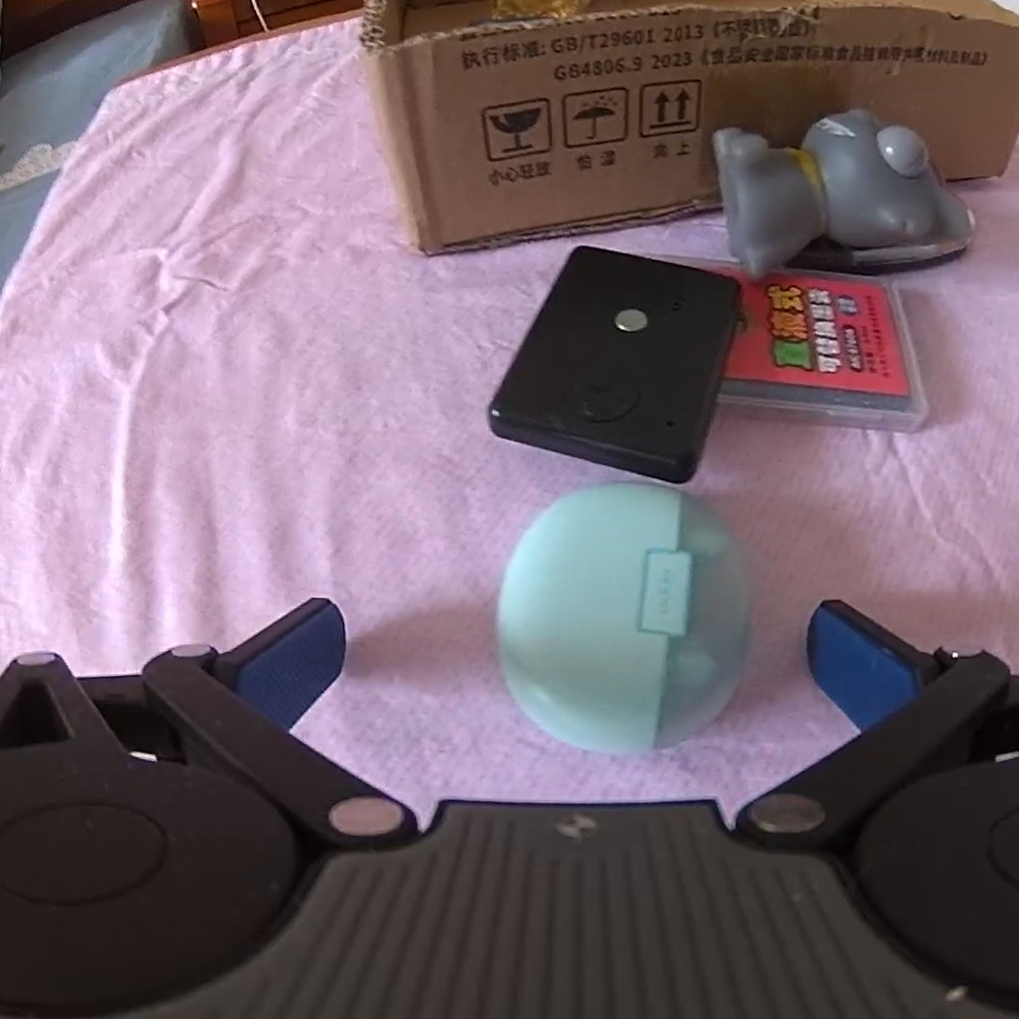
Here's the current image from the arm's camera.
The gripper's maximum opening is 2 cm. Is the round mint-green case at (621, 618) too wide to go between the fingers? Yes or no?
Yes.

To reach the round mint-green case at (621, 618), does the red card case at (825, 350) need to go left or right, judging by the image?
Left.

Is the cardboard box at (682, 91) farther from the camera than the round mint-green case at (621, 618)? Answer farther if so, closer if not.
Farther.

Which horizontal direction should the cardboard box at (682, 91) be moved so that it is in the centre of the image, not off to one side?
Left.

